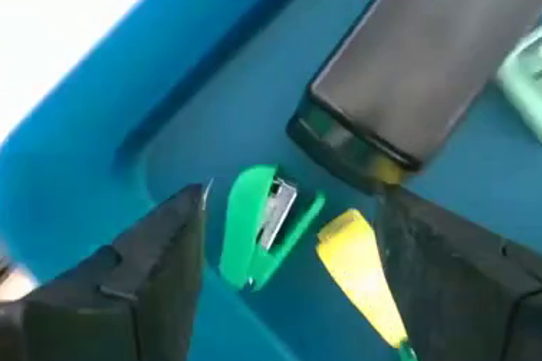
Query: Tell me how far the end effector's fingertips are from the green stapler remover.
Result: About 3.1cm.
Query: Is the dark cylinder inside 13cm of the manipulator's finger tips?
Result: Yes.
